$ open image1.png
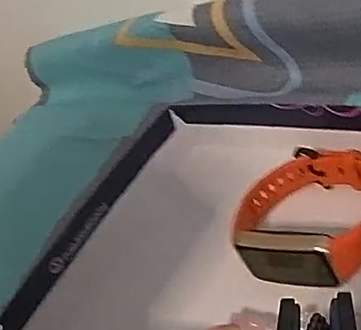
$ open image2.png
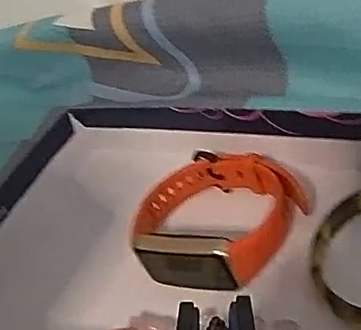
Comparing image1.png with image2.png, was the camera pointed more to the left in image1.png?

yes

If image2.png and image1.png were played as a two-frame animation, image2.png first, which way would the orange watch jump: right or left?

right

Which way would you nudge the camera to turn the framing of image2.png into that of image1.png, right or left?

left

